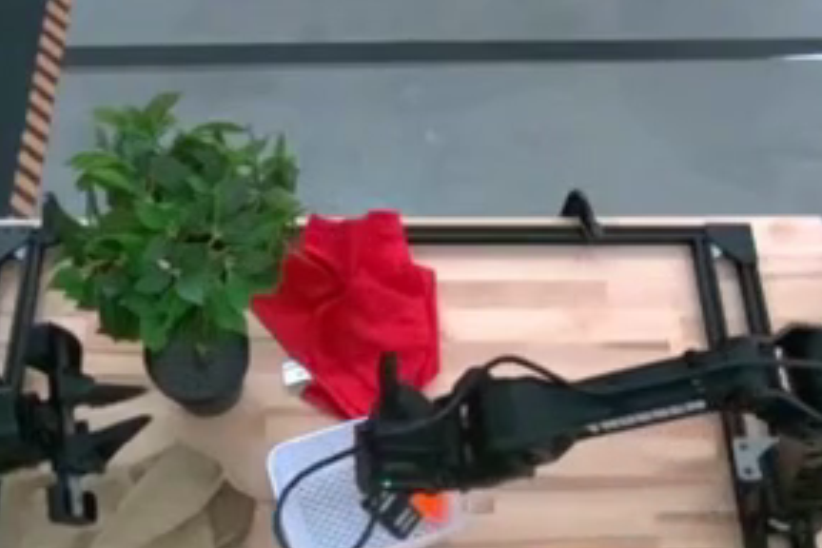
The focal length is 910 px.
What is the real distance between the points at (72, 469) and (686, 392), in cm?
51.7
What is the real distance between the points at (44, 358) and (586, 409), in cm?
47.6
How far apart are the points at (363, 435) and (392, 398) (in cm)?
8.8
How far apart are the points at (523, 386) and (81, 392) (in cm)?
39.2
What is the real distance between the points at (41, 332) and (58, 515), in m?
0.168
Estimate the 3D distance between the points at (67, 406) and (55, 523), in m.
0.111
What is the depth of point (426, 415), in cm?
86.2
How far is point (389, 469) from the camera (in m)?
0.764
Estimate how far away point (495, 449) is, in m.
0.717
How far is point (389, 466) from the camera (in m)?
0.763
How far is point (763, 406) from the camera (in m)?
0.674
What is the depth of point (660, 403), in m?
0.683
